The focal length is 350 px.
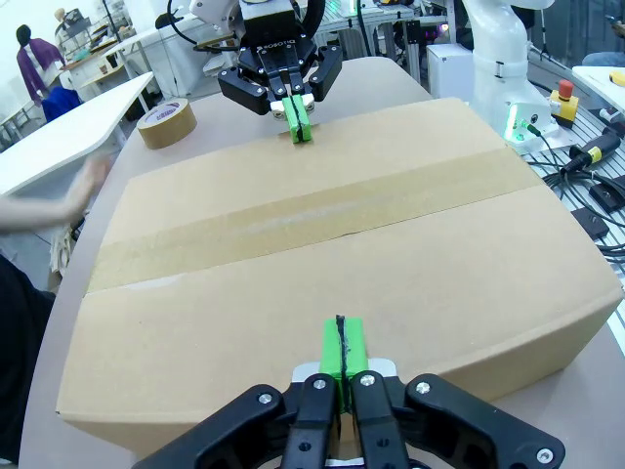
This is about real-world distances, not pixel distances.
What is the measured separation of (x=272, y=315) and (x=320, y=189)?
104mm

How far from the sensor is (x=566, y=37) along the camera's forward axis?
91.26 inches

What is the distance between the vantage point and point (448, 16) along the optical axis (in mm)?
1789

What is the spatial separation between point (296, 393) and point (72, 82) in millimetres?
4640

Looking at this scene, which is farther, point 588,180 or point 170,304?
point 588,180

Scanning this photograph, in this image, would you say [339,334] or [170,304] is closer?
[339,334]

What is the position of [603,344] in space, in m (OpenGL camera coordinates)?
(0.250, -0.091, -0.215)

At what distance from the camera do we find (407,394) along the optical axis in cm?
9.6

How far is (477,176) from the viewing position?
0.755 ft

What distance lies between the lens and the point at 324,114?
551mm

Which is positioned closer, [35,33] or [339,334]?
[339,334]

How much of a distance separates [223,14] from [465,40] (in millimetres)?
2043

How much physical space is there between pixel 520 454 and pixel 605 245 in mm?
513

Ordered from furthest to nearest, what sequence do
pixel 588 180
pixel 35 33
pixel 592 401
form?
pixel 35 33 → pixel 588 180 → pixel 592 401

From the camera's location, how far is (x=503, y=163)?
0.767 feet

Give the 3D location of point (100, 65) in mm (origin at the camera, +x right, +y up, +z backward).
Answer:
(-2315, 1898, -3097)

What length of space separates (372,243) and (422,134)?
12.8cm

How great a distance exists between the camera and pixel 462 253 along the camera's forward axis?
190 millimetres

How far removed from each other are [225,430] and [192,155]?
1.739 ft

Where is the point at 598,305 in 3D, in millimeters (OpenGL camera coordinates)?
(158, -37, -145)

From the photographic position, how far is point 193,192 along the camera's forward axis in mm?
284

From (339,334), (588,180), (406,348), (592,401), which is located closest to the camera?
(339,334)

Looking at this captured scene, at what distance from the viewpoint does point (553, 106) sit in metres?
0.641
